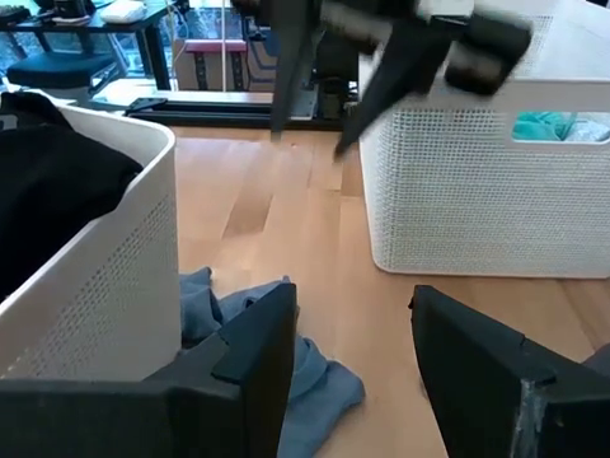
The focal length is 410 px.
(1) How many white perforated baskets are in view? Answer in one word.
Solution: Two
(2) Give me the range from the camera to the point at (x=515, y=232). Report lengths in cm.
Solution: 39.7 centimeters
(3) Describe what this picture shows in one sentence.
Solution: A view past black gripper jaws shows white perforated baskets holding fabric on a wooden surface, with a crumpled blue-grey cloth lying between them and a dark blurry object overhead.
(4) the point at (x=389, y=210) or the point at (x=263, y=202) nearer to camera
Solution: the point at (x=389, y=210)
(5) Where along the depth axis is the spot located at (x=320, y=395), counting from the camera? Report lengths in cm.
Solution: 32.1 centimeters
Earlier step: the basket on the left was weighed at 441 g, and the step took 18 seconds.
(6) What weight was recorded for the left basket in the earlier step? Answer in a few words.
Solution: 441 g
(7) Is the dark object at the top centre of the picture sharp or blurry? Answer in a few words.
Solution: It is blurry
